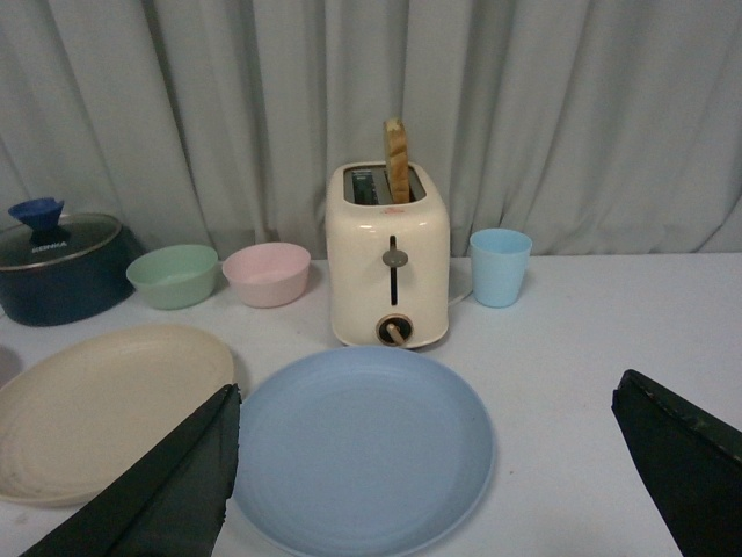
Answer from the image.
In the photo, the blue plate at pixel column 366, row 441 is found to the left of the gripper.
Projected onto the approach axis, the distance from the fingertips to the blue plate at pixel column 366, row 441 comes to 21.1 cm.
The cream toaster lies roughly 35.4 cm from the fingertips.
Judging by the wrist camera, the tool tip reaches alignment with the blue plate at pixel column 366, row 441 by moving down.
